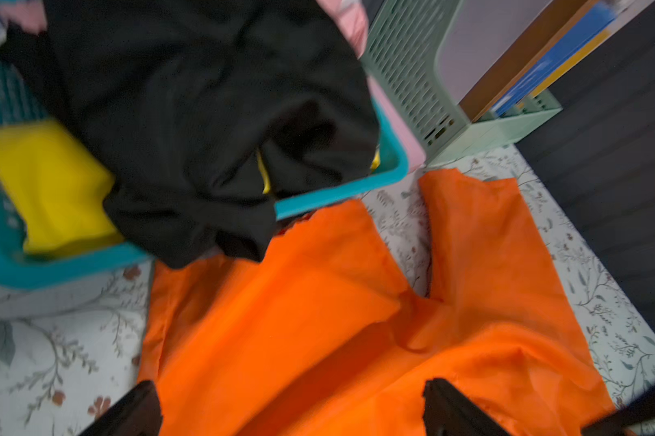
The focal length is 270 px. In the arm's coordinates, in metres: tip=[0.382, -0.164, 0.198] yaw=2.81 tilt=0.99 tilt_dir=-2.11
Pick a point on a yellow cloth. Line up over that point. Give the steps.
Yellow cloth: pixel (46, 184)
Going straight down, the gripper lands at: (231, 392)
Error right in the image ~ -0.130 m
Error up in the image ~ 0.102 m
Image right, in the arm's axes = (cos(yaw), sin(yaw)) = (cos(2.81), sin(2.81)) = (-0.946, 0.326)
Image up, in the arm's axes = (-sin(yaw), cos(yaw)) = (-0.326, -0.946)
Move = error right * image right + error up * image up = -0.130 * (-0.946, 0.326) + 0.102 * (-0.326, -0.946) = (0.090, -0.139) m
Goal = tip + move = (0.382, -0.164) + (0.090, -0.139) = (0.472, -0.303) m
Length of the move = sqrt(0.090**2 + (-0.139)**2) = 0.166 m
Lined up to begin with (within 0.02 m)? 0.166 >= 0.02, so no
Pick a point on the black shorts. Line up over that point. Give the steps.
Black shorts: pixel (194, 121)
Going straight down, the gripper lands at: (231, 392)
Error right in the image ~ -0.052 m
Error up in the image ~ 0.131 m
Image right, in the arm's axes = (cos(yaw), sin(yaw)) = (cos(2.81), sin(2.81)) = (-0.946, 0.326)
Image up, in the arm's axes = (-sin(yaw), cos(yaw)) = (-0.326, -0.946)
Move = error right * image right + error up * image up = -0.052 * (-0.946, 0.326) + 0.131 * (-0.326, -0.946) = (0.006, -0.141) m
Goal = tip + move = (0.382, -0.164) + (0.006, -0.141) = (0.388, -0.305) m
Length of the move = sqrt(0.006**2 + (-0.141)**2) = 0.141 m
Lined up to begin with (within 0.02 m)? 0.141 >= 0.02, so no
